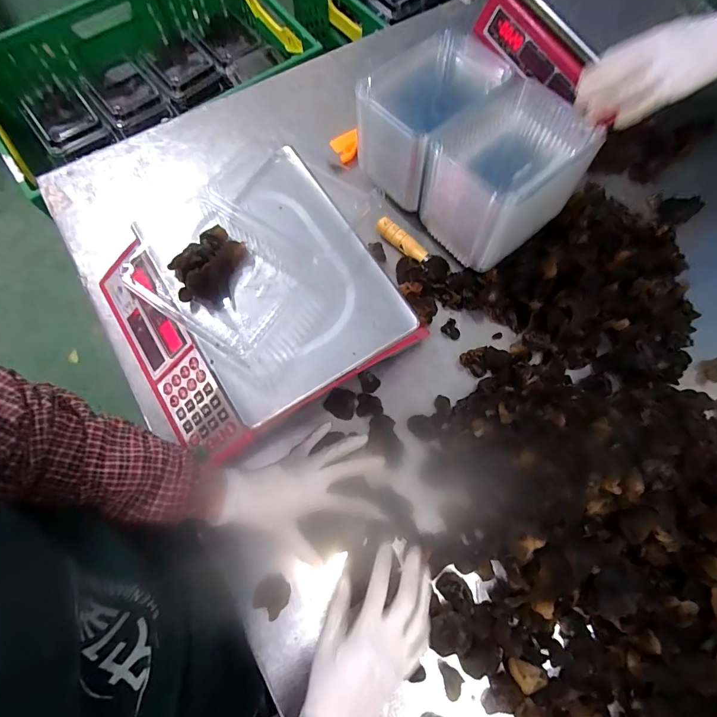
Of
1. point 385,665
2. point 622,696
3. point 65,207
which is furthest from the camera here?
point 65,207

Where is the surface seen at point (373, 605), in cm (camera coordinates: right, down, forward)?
(1.4, 22.9, 37.4)

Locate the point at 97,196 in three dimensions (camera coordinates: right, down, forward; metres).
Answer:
(-0.406, -0.253, 0.632)

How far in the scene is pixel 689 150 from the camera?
2.127ft

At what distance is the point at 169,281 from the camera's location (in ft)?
1.56

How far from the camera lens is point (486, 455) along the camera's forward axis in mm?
497

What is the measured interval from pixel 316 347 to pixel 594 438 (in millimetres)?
340

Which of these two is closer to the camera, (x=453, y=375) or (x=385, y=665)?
(x=385, y=665)

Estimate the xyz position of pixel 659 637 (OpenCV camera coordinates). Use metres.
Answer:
(0.317, 0.294, 0.424)

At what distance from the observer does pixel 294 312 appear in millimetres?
462

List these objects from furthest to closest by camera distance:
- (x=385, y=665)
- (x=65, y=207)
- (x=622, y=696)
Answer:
(x=65, y=207) > (x=622, y=696) > (x=385, y=665)

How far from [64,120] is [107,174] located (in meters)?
0.38

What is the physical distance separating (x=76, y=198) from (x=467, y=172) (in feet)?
1.91

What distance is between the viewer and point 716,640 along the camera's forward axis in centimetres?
40.1

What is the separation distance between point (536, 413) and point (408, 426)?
0.15 metres

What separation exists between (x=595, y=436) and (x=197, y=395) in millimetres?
469

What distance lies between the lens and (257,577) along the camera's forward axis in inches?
18.27

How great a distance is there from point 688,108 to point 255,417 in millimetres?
821

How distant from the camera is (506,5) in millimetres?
661

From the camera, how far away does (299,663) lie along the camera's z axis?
439 mm

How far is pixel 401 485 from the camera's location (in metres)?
0.49

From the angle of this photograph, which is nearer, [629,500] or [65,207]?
[629,500]

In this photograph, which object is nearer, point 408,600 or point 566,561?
point 408,600
